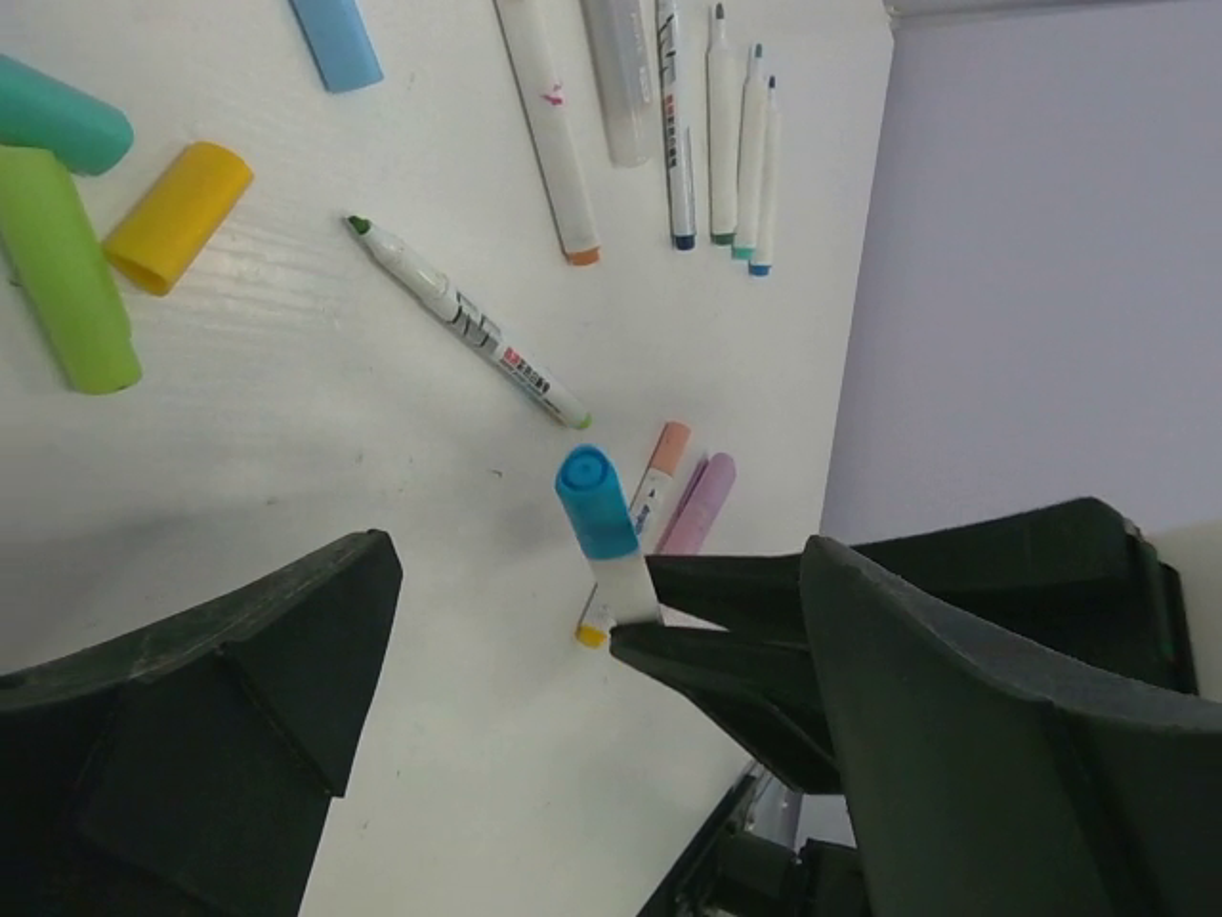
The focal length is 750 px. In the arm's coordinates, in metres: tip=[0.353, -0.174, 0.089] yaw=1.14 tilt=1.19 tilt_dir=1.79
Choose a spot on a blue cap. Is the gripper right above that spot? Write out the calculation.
Blue cap: pixel (587, 482)
Where the gripper would land: (306, 484)
Offset right in the image ≈ 0.000 m
Offset up in the image ≈ 0.013 m
Image right, in the arm's axes = (cos(yaw), sin(yaw)) = (cos(1.14), sin(1.14)) = (0.418, 0.909)
Image up, in the arm's axes = (-sin(yaw), cos(yaw)) = (-0.909, 0.418)
Move = offset right · image right + offset up · image up = 0.000 · (0.418, 0.909) + 0.013 · (-0.909, 0.418) = (-0.012, 0.005) m
Target = tip + move = (0.353, -0.174) + (-0.012, 0.005) = (0.341, -0.169) m
Length of the move = √((-0.012)² + 0.005²) = 0.013 m
Lined up (within 0.02 m)? 0.013 < 0.02, so yes
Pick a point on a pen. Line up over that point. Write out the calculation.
Pen: pixel (392, 253)
Where the gripper would land: (306, 484)
Offset right in the image ≈ 0.032 m
Offset up in the image ≈ 0.055 m
Image right, in the arm's axes = (cos(yaw), sin(yaw)) = (cos(1.14), sin(1.14)) = (0.418, 0.909)
Image up, in the arm's axes = (-sin(yaw), cos(yaw)) = (-0.909, 0.418)
Move = offset right · image right + offset up · image up = 0.032 · (0.418, 0.909) + 0.055 · (-0.909, 0.418) = (-0.037, 0.052) m
Target = tip + move = (0.353, -0.174) + (-0.037, 0.052) = (0.316, -0.122) m
Length of the move = √((-0.037)² + 0.052²) = 0.064 m
Lined up to begin with (within 0.02 m)? 0.064 ≥ 0.02, so no
